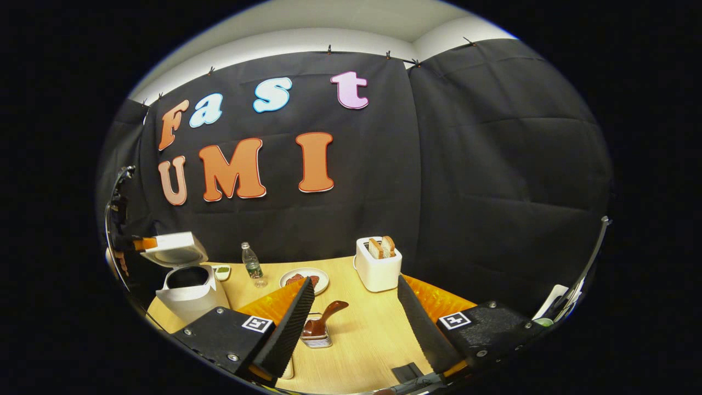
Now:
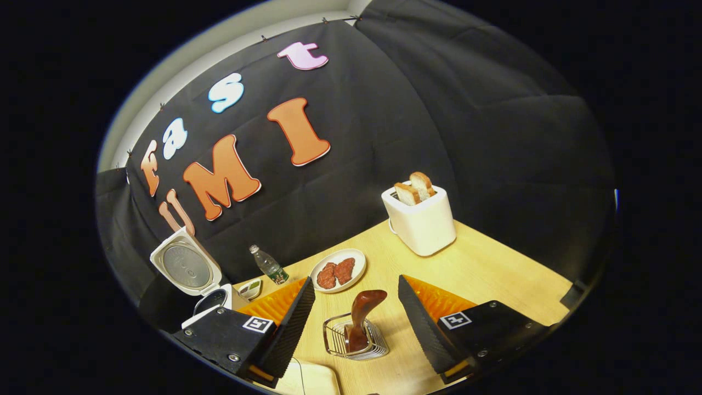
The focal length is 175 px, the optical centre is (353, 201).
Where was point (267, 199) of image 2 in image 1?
[265, 206]
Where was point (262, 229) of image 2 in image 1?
[249, 227]
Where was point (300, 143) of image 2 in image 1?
[311, 173]
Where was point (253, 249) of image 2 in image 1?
[245, 246]
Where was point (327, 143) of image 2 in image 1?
[332, 182]
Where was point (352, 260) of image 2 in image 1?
[317, 278]
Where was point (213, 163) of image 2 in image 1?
[232, 155]
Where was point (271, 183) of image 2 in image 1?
[274, 195]
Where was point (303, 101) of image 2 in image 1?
[329, 137]
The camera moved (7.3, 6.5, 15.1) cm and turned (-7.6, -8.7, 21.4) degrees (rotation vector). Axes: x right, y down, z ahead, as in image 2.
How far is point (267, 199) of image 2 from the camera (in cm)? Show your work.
Same point in image 1: (265, 206)
Lens distortion: too large to triangulate
Depth ≈ 65.6 cm
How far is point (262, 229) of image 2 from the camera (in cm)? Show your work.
Same point in image 1: (249, 227)
Lens distortion: too large to triangulate
Depth ≈ 68.6 cm
